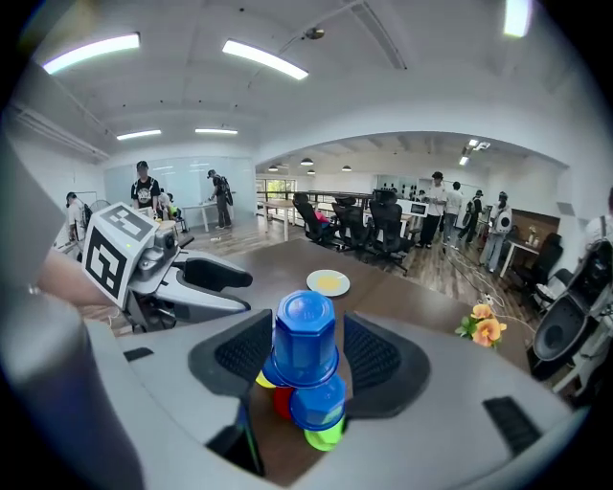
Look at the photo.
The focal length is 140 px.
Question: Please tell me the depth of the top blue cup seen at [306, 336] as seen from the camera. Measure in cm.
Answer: ~8.1cm

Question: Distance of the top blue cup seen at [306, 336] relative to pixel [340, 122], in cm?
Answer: ~344.9cm

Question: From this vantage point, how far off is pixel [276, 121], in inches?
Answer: ~143.6in

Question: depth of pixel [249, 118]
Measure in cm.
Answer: ~358.8cm

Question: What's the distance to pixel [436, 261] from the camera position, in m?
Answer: ~2.137m

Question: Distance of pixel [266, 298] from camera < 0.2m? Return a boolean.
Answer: False

